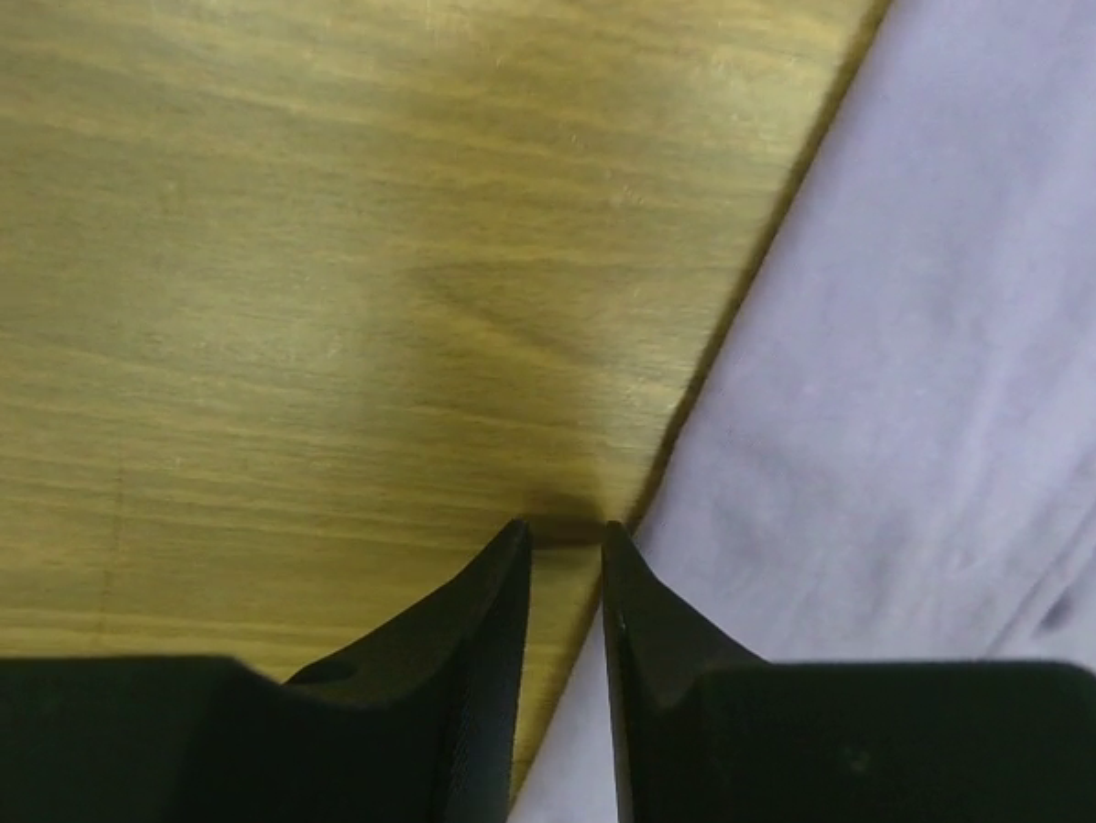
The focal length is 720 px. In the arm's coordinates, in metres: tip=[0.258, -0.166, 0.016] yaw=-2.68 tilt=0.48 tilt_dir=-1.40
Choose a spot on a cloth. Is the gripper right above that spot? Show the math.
Cloth: pixel (926, 440)
Where the gripper would land: (559, 531)
Gap right in the image ≈ 0.079 m
Gap up in the image ≈ 0.017 m
Image right, in the arm's axes = (cos(yaw), sin(yaw)) = (cos(-2.68), sin(-2.68)) = (-0.895, -0.445)
Image up, in the arm's axes = (-sin(yaw), cos(yaw)) = (0.445, -0.895)
Move = gap right × image right + gap up × image up = 0.079 × (-0.895, -0.445) + 0.017 × (0.445, -0.895) = (-0.063, -0.050) m
New position = tip + move = (0.258, -0.166) + (-0.063, -0.050) = (0.195, -0.216) m
Distance to move = √((-0.063)² + (-0.050)²) = 0.080 m
Lined up (within 0.02 m)? 0.080 ≥ 0.02, so no
